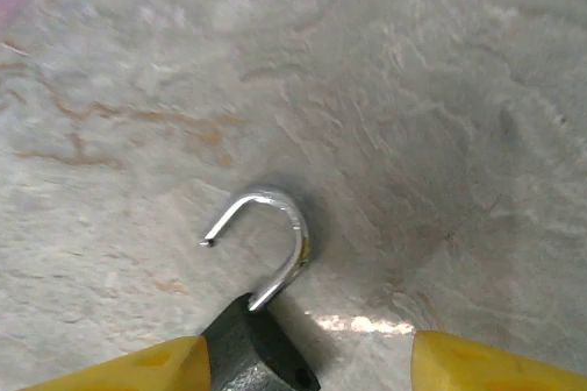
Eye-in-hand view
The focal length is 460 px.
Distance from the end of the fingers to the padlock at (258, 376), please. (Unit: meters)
About 0.026m

